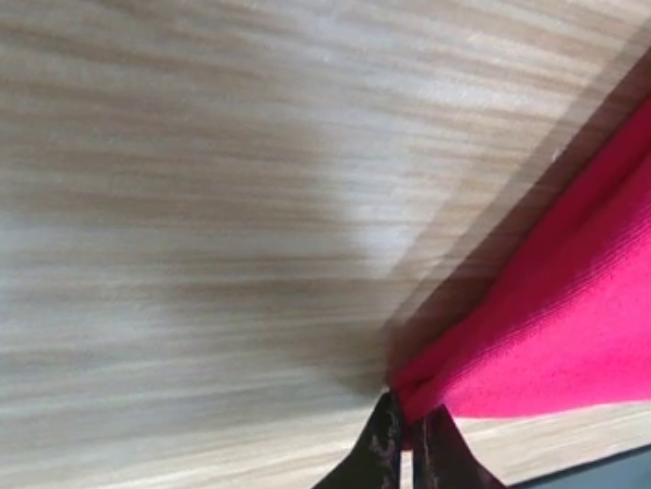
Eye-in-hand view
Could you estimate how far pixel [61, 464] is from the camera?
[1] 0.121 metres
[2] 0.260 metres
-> 1
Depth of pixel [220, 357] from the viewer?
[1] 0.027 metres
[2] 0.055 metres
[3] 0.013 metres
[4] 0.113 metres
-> 4
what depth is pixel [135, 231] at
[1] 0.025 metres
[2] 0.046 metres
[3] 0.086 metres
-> 3
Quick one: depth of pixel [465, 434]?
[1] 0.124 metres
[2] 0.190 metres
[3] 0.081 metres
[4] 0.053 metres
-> 2
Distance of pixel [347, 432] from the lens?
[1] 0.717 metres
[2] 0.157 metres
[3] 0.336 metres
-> 2
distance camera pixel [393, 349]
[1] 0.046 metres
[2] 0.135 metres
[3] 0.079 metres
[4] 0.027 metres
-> 2
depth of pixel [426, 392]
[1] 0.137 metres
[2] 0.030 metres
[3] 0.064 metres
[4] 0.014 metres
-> 1
